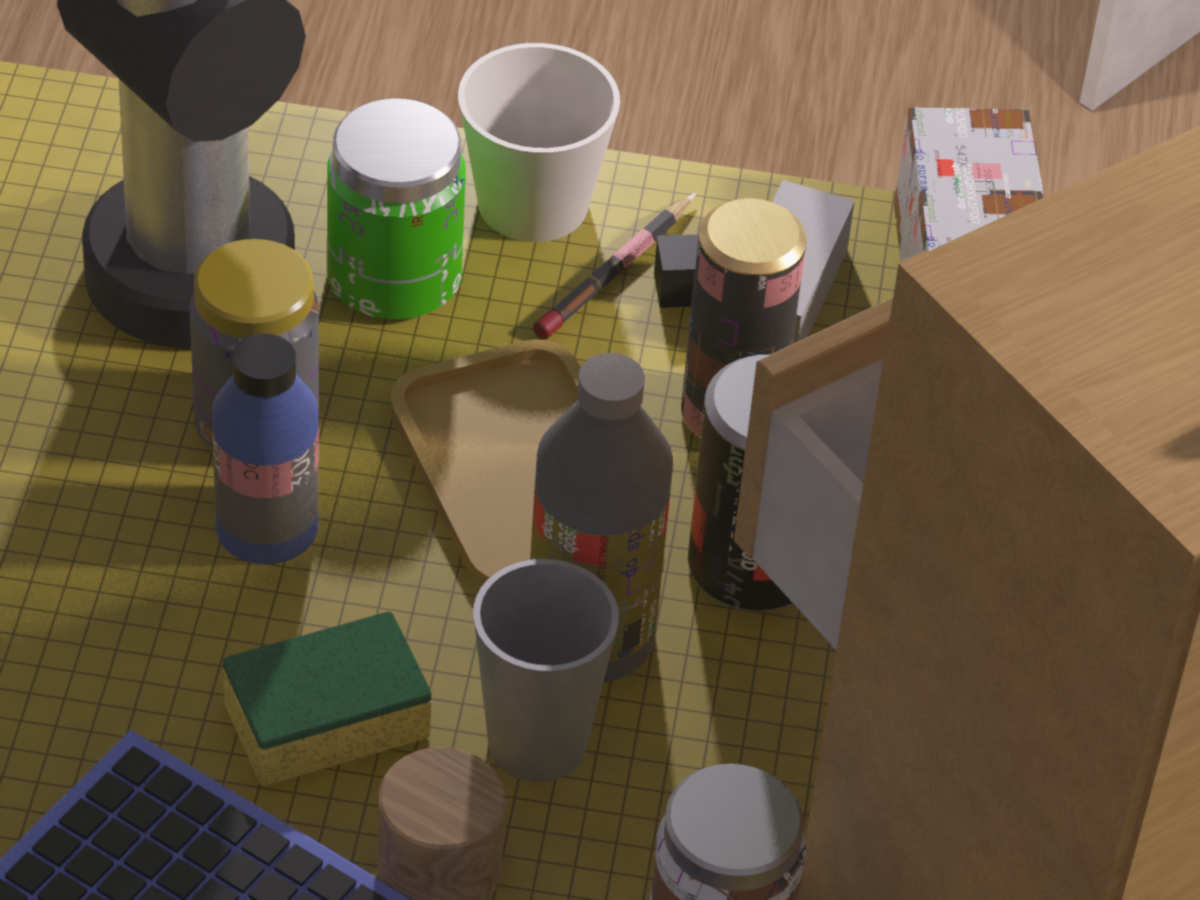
How far into the scene is the sponge at <326, 698>, counting from the camera? Report lengths in feet.
Roughly 5.7 ft
Along the camera's viewing axis, how much farther is the spot at <555, 99> than the cylinder at <441, 826>? Report lengths in feet.
Roughly 1.1 ft
How far away from the viewer does the cup at <536, 136> sit? Report lengths in feet.
Roughly 6.7 ft
I want to know how far the spot at <735, 442> is from the camera. Report lengths in feet.
Roughly 5.8 ft
What's the distance from my viewpoint to the spot at <1189, 851>? Report lengths in feet.
Roughly 4.9 ft
